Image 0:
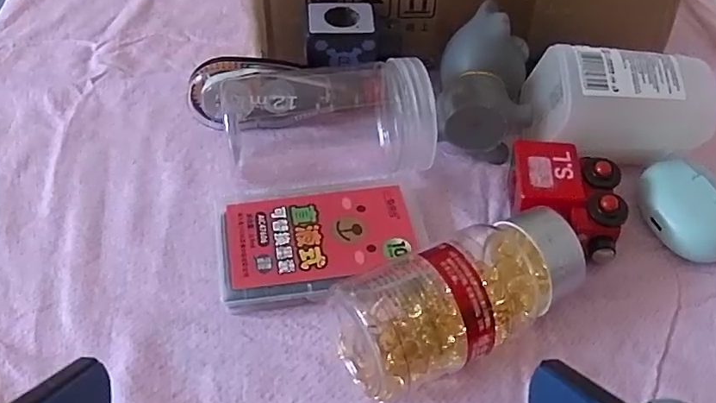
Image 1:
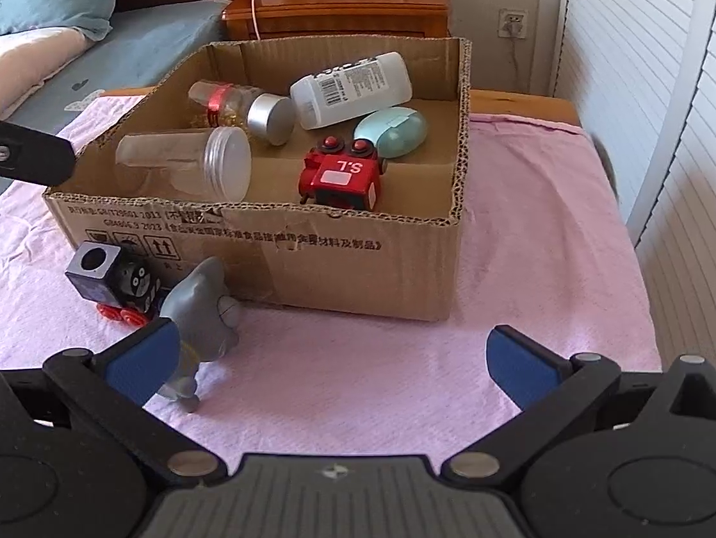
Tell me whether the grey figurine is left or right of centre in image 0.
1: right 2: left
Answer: 1: right
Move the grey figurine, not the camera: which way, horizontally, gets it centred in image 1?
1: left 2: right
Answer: 2: right
